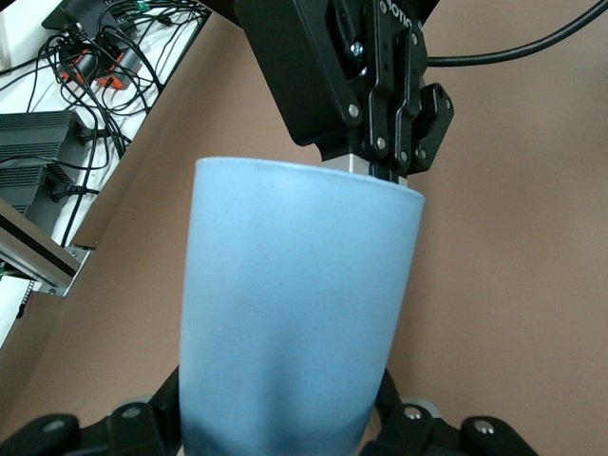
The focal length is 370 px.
Prompt: Pixel x=442, y=121 — depth?
(a) 10.3 cm
(b) 18.7 cm
Response: b

Prompt: Give me the range from the camera to pixel x=459, y=209.
(a) 322.8 cm
(b) 179.7 cm
(c) 100.0 cm
(d) 55.7 cm
Response: d

Prompt: Is the camera more than 100 cm away from pixel x=117, y=115?
(a) No
(b) Yes
Response: a

Prompt: Give the depth of pixel x=147, y=374 relative to the camera.
(a) 44.2 cm
(b) 86.7 cm
(c) 170.1 cm
Response: a

